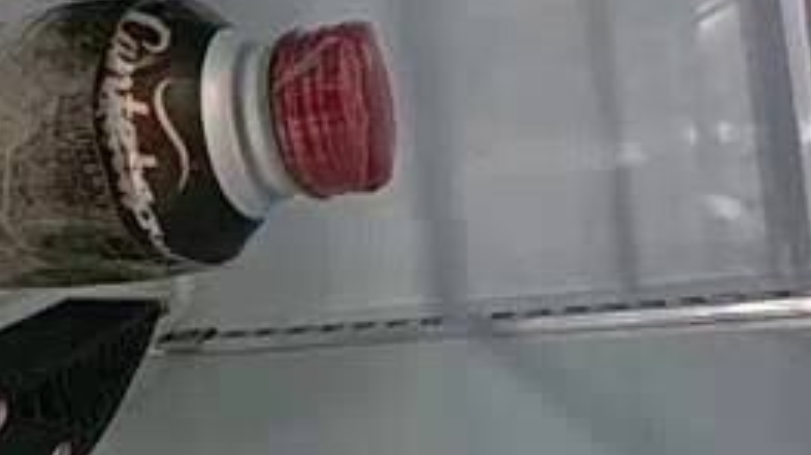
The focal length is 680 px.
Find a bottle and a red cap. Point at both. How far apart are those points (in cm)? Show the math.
Bottle: at (72, 147), depth ≈ 14.2 cm
Red cap: at (332, 100), depth ≈ 14.2 cm
Offset in the image plane ≈ 5.6 cm
Depth offset = 14.2 - 14.2 = 0.0 cm
Total distance = √(offset in the image plane² + depth offset²) = √(5.6² + 0.0²) = 5.6 cm
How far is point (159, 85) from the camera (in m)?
0.144
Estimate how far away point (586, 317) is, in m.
0.258
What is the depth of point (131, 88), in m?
0.143
